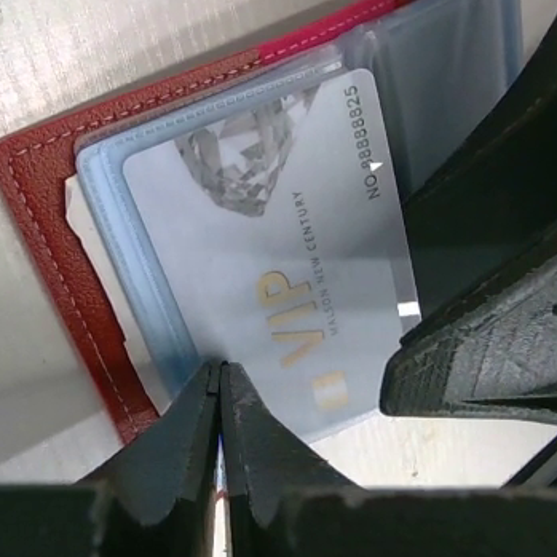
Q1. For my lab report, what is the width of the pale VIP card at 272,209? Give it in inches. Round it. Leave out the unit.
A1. 2

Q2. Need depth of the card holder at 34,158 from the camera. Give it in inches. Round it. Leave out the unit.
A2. 5

